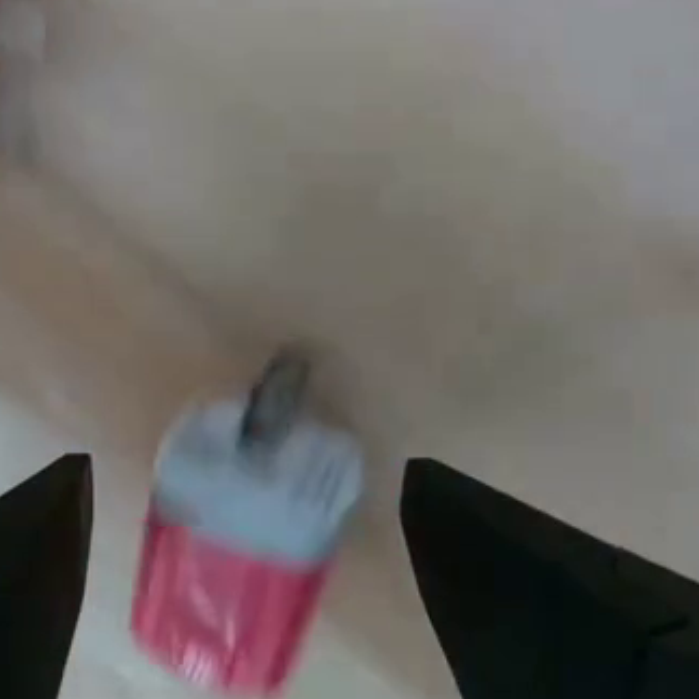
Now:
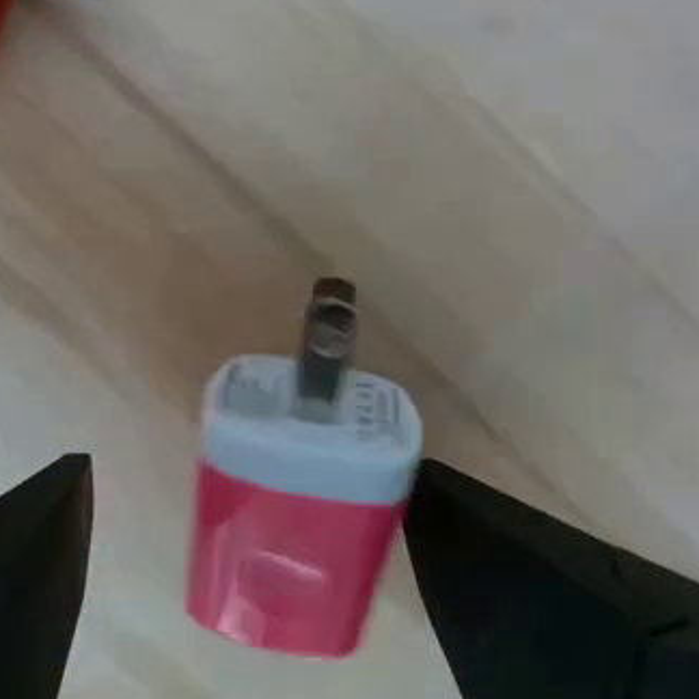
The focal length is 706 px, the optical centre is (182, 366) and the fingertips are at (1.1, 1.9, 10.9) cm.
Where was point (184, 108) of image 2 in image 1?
[131, 220]
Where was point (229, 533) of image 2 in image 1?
[176, 573]
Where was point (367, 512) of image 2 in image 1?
[299, 558]
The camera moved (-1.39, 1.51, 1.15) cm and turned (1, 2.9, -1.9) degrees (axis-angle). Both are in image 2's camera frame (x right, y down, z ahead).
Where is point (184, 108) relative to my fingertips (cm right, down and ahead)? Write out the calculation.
In image 1: (131, 220)
Lens distortion: small
Corrected for the turn = (131, 220) rotated by (-1, -2.9, 1.9) degrees = (100, 230)
Disparity in y = 230 - 108 = 122 px
Pixels from centre = 230 - 366 = -136 px
Depth = (focal length * move down - pixels from centre * move ahead) / disparity = (706 * 1.51 - (-136) * 1.15) / 122 = (1066.06 - (-156.4)) / 122 = 1222.46 / 122 = 10.0 cm
Right of the camera = (x - centre x) * depth / focal length = (184 - 182) * 10.0 / 706 = 0.0 cm
Down from the camera = (y - centre y) * depth / focal length = (108 - 366) * 10.0 / 706 = -3.7 cm
From the fingertips = (right, down, depth) - fingertips = (0.0, -3.7, 10.0) - (1.1, 1.9, 10.9) = (-1.1, -5.6, -0.9) cm
Would the fingertips close on that exact spot? no
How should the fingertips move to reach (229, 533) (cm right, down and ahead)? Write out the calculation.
In image 1: (176, 573)
Lens distortion: small
Corrected for the turn = (176, 573) rotated by (-1, -2.9, 1.9) degrees = (133, 586)
Disparity in x = 133 - 229 = -96 px
Pixels from centre = 133 - 182 = -49 px
Depth = (focal length * move right - pixels from centre * move ahead) / disparity = (706 * (-1.39) - (-49) * 1.15) / (-96) = (-981.34 - (-56.35)) / (-96) = -924.99 / (-96) = 9.6 cm
Right of the camera = (x - centre x) * depth / focal length = (229 - 182) * 9.6 / 706 = 0.6 cm
Down from the camera = (y - centre y) * depth / focal length = (533 - 366) * 9.6 / 706 = 2.3 cm
From the fingertips = (right, down, depth) - fingertips = (0.6, 2.3, 9.6) - (1.1, 1.9, 10.9) = (-0.5, 0.4, -1.3) cm
Would the fingertips close on that exact spot? yes
